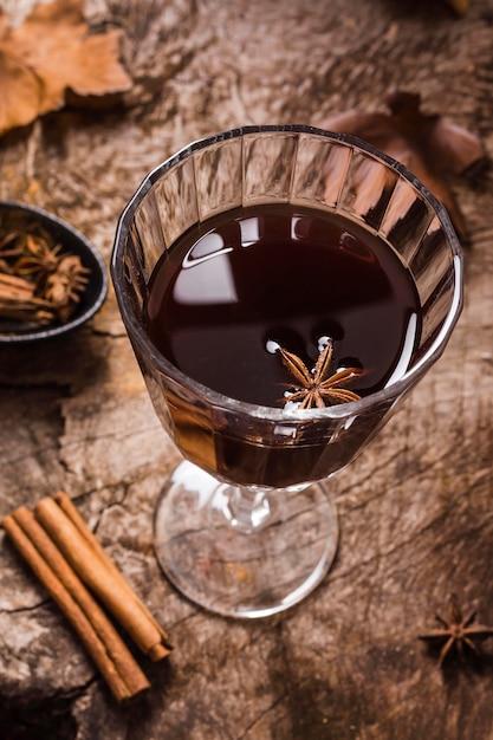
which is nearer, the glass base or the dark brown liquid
dark brown liquid
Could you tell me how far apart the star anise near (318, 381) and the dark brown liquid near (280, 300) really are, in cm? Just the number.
2.9
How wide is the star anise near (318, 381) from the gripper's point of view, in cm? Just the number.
2.4
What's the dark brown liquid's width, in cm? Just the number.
8.1
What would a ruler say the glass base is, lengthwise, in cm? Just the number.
6.3
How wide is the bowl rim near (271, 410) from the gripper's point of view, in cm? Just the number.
9.4
